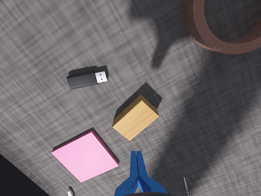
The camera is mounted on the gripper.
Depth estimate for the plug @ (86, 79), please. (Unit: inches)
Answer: 6.9
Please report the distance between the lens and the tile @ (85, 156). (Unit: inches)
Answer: 8.8
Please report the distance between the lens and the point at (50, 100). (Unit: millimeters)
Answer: 194
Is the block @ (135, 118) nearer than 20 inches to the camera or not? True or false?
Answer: true
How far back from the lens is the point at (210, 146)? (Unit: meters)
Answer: 0.225
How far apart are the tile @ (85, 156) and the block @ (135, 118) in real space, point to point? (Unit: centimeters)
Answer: 10.4
